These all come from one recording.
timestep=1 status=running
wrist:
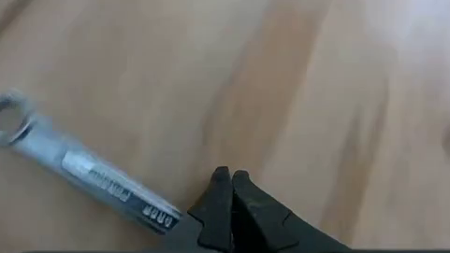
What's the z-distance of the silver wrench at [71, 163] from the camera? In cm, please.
8.8

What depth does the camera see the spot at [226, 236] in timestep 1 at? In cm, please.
6.3

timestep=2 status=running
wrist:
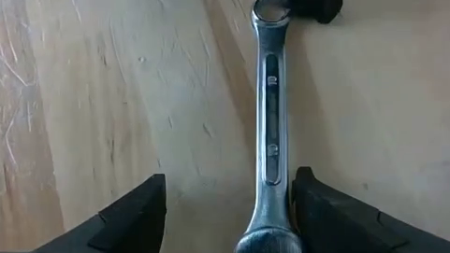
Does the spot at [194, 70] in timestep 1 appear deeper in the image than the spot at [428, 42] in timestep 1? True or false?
False.

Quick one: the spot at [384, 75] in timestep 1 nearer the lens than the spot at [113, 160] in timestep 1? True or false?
False.

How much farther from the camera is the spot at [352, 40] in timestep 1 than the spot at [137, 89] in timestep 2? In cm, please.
2.8

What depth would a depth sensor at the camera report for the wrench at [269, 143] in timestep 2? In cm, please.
10.0

